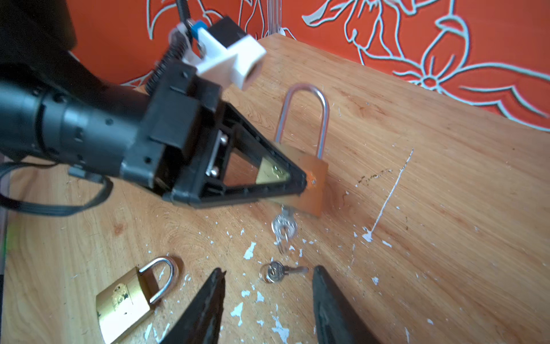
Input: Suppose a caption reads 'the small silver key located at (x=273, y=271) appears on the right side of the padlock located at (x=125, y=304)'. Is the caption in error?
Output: no
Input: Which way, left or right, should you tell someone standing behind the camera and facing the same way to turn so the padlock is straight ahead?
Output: left
